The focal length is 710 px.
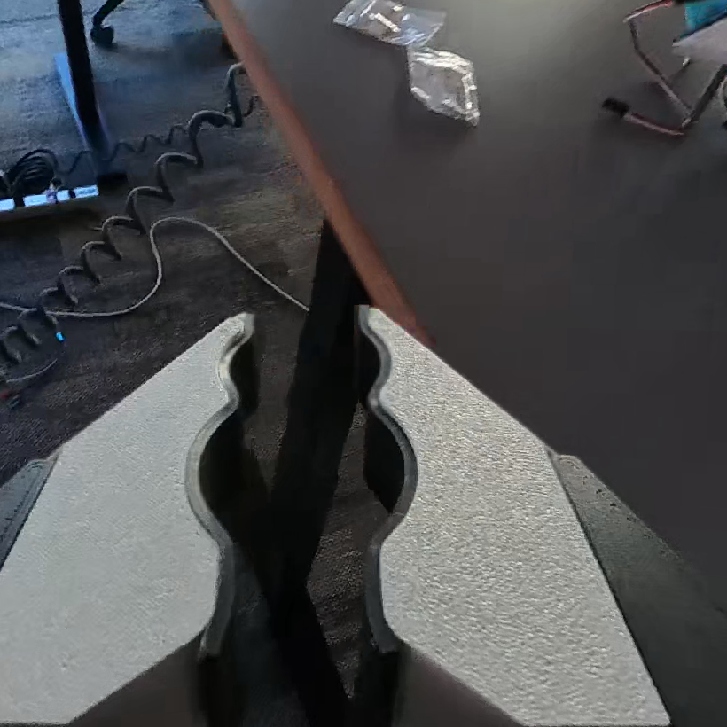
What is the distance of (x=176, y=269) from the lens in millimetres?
1694

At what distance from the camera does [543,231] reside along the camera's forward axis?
0.37m

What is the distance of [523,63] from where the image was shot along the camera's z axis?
46.2cm

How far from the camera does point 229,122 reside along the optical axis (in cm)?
202.6

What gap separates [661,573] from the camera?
0.08m
